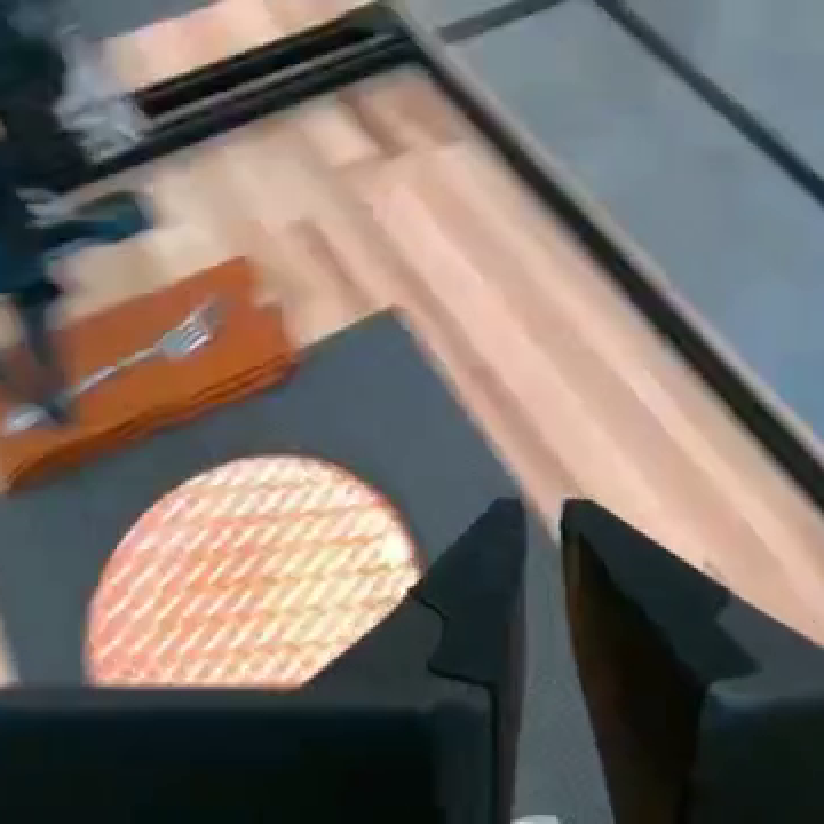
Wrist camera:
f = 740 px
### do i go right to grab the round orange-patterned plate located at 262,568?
nope

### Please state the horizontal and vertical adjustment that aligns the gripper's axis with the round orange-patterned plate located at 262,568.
left 0.161 metres and down 0.226 metres

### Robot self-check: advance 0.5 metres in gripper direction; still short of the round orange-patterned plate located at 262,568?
nope

